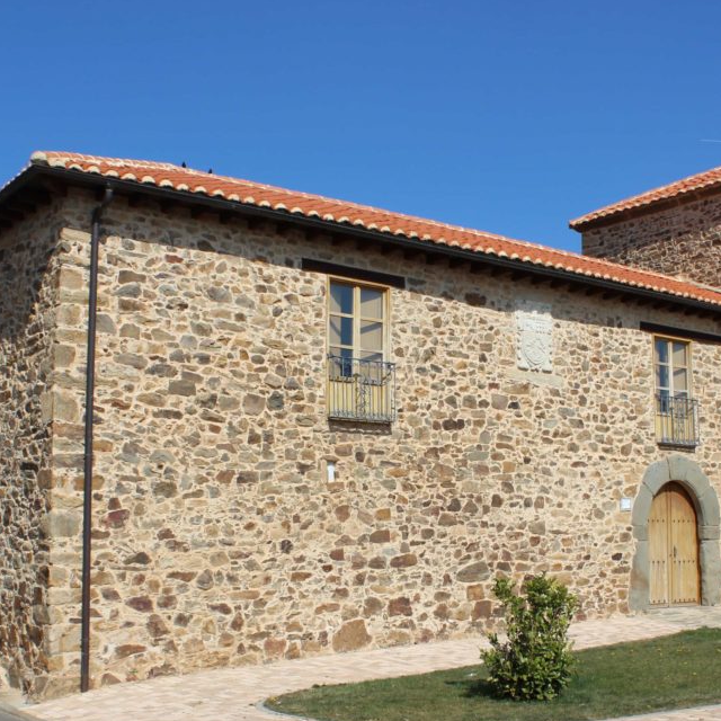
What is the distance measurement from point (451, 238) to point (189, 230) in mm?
3749

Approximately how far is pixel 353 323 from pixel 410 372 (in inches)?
38.6

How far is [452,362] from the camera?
42.1ft

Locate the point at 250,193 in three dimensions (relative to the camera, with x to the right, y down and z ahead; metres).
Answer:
(-1.29, -1.96, 11.67)

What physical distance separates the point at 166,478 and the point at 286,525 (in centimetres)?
156

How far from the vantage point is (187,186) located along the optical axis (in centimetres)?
1043

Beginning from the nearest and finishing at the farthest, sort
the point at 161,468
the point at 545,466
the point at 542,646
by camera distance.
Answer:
the point at 542,646, the point at 161,468, the point at 545,466

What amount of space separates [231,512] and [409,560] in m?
2.54

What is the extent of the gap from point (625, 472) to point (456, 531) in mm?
3450

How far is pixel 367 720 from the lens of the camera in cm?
788

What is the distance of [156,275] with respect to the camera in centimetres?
1046

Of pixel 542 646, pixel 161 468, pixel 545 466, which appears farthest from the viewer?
pixel 545 466

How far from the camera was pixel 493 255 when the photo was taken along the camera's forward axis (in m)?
12.9

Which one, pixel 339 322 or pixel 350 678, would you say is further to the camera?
pixel 339 322

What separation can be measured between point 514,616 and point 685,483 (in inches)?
310

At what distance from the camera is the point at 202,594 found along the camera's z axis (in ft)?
34.0

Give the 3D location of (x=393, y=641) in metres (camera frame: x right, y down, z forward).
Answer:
(0.40, 3.34, 11.85)

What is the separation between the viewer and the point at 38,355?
10.1 m

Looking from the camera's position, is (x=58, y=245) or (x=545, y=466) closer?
(x=58, y=245)

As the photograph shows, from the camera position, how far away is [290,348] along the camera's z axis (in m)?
11.3

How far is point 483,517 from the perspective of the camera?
12.9m

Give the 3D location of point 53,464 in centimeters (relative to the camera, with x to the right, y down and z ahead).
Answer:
(-295, 100, 958)

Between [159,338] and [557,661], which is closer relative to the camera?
[557,661]
